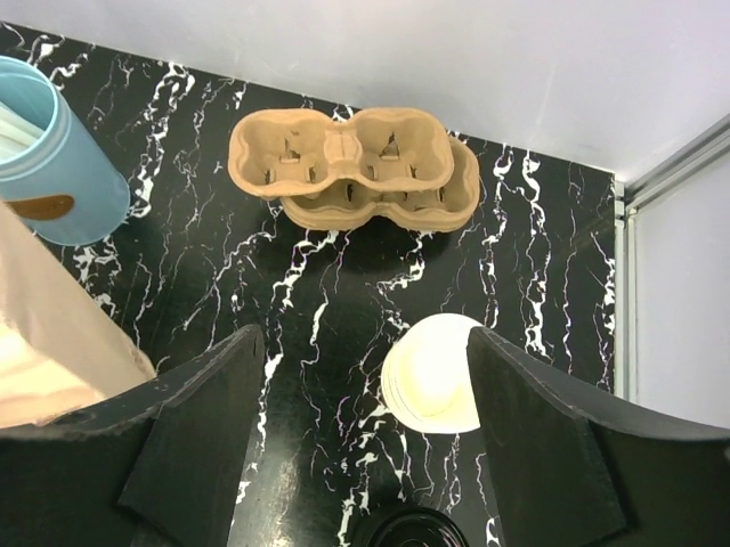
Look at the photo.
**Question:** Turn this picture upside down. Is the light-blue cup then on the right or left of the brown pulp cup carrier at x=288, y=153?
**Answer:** Right.

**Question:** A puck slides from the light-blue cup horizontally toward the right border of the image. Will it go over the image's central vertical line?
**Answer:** Yes.

